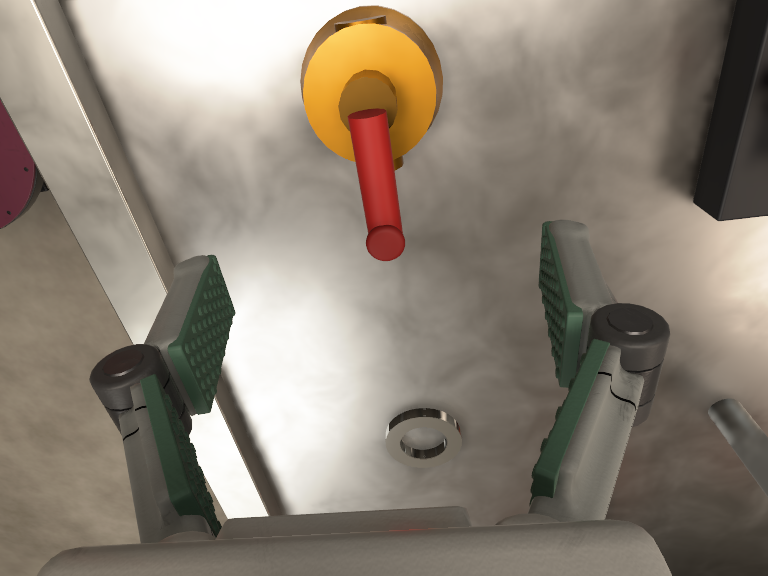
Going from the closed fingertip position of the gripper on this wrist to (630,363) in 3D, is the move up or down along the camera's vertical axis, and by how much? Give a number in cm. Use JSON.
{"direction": "down", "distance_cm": 1.9}

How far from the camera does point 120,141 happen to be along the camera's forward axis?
29.8 centimetres

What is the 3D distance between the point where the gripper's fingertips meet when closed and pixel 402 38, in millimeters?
138

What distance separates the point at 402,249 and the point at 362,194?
0.111 ft

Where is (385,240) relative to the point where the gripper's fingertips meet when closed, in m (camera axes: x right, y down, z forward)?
(0.002, -0.021, 0.083)

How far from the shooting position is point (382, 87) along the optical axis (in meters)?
0.223

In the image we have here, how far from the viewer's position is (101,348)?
1.500 meters

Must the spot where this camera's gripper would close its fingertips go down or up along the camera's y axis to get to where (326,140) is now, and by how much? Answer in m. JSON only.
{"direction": "up", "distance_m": 0.076}

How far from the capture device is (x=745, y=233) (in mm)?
326

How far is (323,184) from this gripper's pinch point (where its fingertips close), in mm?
170

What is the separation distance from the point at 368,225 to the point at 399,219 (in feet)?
0.053

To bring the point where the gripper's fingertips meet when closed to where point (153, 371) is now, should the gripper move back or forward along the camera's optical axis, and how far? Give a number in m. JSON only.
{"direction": "back", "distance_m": 0.045}

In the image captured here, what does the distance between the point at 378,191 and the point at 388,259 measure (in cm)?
3.6

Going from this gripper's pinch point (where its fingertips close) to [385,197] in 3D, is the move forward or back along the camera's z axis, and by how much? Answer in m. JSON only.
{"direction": "forward", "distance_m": 0.074}

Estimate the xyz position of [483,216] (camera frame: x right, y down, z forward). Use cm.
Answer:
(6.6, -4.8, 32.2)

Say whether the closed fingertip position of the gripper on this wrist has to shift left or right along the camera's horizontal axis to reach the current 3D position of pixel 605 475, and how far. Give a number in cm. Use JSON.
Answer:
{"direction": "right", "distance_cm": 4.0}

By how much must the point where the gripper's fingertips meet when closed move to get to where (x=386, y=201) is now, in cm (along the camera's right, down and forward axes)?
(0.3, -3.9, 7.6)

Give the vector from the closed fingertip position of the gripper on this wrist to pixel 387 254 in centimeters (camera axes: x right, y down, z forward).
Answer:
(0.3, -1.4, 8.7)

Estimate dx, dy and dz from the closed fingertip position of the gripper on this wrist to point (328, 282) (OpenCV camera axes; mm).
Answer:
(-39, -1, 193)

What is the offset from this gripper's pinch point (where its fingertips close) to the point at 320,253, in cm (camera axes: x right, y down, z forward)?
(-4.3, -2.1, 18.1)
